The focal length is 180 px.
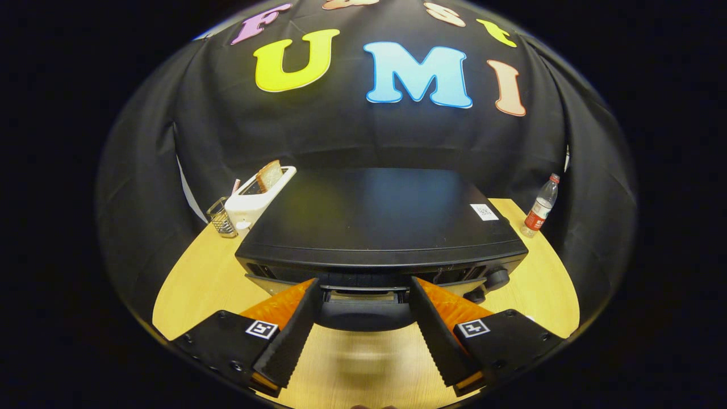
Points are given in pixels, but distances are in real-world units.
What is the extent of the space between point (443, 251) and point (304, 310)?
0.111 meters

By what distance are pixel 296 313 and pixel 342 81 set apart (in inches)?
21.55

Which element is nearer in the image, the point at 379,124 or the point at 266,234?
the point at 266,234

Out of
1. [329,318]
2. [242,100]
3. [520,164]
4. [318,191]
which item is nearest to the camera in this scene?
[329,318]

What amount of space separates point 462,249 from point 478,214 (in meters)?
0.068

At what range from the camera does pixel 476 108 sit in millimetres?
407

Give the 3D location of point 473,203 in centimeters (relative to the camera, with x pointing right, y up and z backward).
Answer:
(12.5, 0.6, -19.3)

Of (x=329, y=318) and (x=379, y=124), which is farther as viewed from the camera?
(x=379, y=124)

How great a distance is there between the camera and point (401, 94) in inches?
15.71

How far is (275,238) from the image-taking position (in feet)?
0.468

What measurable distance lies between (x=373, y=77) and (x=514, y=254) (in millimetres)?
530

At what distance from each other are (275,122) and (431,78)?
47.5cm

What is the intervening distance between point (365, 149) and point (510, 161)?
1.751 ft

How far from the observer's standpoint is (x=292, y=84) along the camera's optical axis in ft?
1.186

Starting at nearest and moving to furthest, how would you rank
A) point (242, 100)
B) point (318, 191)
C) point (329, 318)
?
point (329, 318) < point (318, 191) < point (242, 100)

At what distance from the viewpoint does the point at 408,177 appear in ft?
0.822

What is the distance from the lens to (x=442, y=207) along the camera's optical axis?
0.186m

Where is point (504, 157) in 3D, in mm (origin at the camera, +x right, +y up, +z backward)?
(482, 204, -493)

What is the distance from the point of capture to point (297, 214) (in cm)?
17.4

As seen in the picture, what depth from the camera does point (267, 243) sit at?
0.136m

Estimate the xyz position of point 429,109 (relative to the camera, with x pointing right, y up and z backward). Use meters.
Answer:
(0.170, 0.317, -0.423)

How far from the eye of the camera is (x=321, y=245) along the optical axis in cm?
13.9

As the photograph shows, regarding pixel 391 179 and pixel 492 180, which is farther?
pixel 492 180
